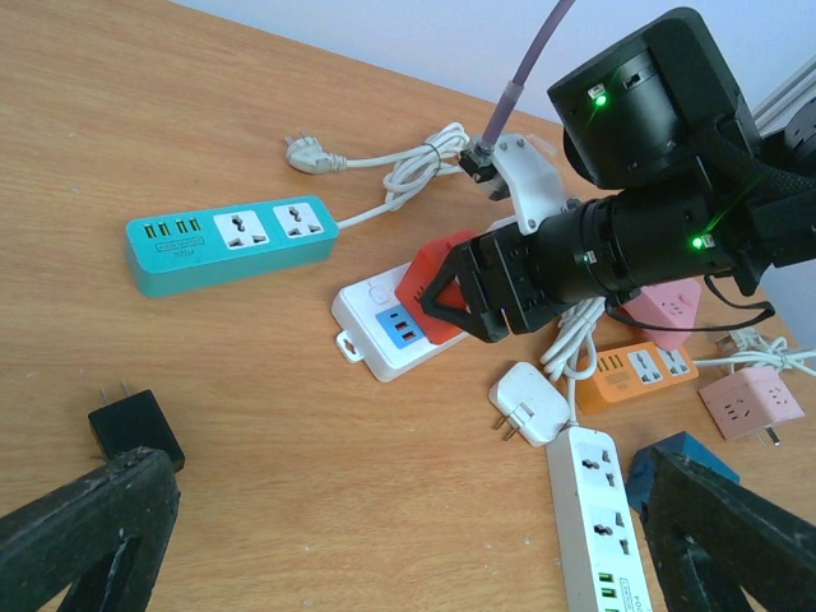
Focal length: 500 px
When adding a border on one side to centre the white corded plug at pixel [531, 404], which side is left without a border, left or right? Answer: Left.
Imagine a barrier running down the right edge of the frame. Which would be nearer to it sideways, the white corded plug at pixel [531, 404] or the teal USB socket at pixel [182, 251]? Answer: The white corded plug.
